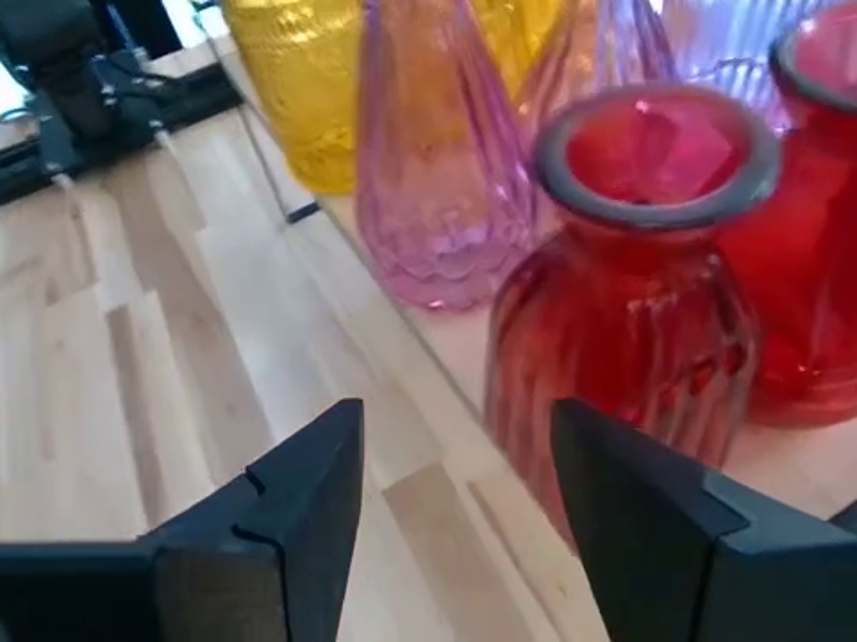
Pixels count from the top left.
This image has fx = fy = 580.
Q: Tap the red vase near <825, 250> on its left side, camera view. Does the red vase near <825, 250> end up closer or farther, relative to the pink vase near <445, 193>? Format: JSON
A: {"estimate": "farther"}
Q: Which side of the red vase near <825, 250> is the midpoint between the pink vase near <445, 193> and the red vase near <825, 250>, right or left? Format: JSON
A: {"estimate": "left"}
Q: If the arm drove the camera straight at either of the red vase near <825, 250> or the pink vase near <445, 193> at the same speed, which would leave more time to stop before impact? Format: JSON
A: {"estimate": "the pink vase"}
